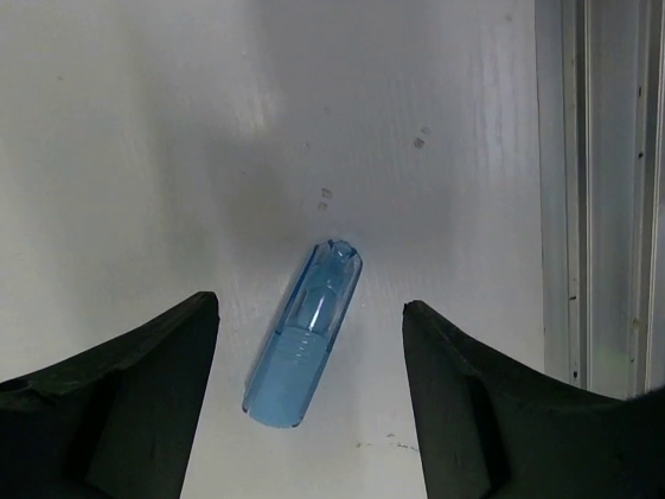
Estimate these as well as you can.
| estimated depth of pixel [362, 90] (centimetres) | 16.4 |
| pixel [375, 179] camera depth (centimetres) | 17.5 |
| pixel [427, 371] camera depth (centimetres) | 11.4 |
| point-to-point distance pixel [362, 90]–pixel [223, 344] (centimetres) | 11.5 |
